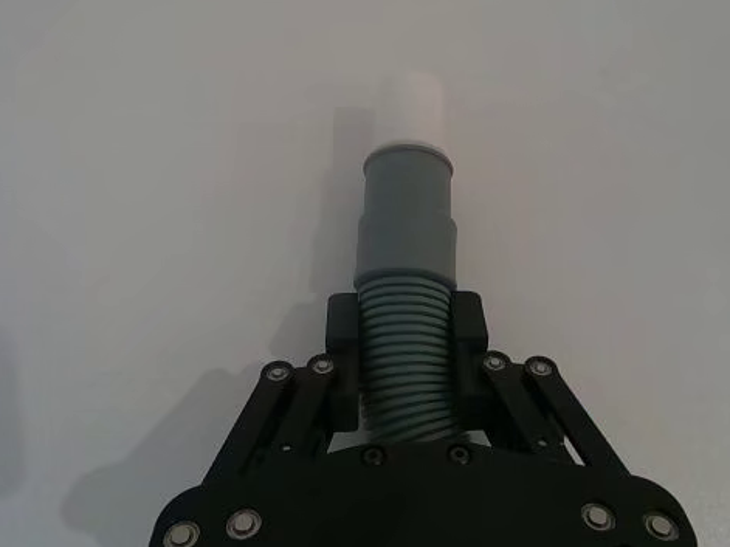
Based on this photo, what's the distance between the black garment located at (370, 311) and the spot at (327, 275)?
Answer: There isn't a black garment in this view.
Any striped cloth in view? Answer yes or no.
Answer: No
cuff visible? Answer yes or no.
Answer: Yes
